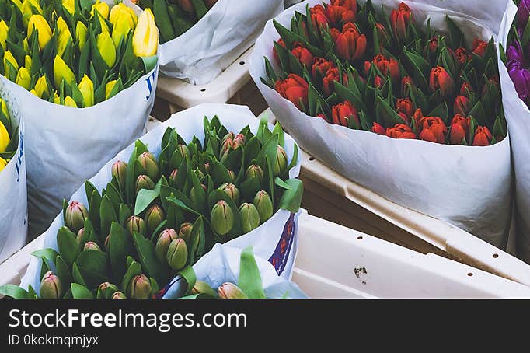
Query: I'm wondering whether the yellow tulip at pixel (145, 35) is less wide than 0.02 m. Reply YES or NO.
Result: NO
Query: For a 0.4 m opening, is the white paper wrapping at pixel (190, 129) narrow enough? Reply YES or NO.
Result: YES
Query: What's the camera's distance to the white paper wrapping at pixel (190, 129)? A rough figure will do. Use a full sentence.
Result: The camera depth at the white paper wrapping at pixel (190, 129) is 1.6 m.
